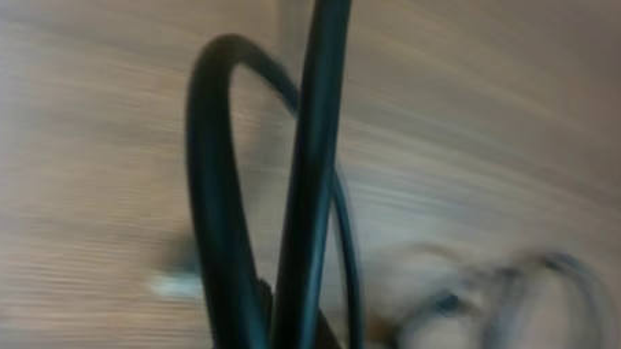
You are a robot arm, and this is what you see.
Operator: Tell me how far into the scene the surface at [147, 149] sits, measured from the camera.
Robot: The surface at [147, 149] sits about 0.237m away.
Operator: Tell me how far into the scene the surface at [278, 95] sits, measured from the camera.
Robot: The surface at [278, 95] sits about 0.278m away.
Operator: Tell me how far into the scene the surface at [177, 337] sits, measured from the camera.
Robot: The surface at [177, 337] sits about 0.250m away.
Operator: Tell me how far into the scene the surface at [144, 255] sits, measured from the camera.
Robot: The surface at [144, 255] sits about 0.239m away.
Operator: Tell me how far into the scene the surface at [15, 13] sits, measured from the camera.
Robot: The surface at [15, 13] sits about 0.201m away.
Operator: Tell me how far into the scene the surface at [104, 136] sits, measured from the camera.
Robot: The surface at [104, 136] sits about 0.225m away.
